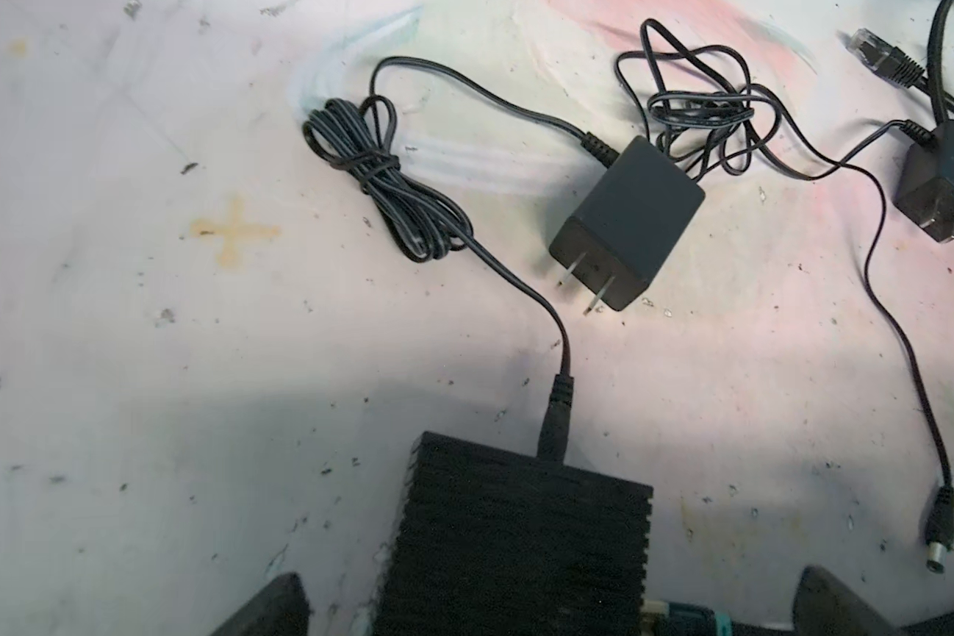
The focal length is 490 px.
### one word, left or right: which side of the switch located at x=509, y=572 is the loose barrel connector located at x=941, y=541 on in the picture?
right

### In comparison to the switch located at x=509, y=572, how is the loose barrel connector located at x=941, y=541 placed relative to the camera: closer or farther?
farther

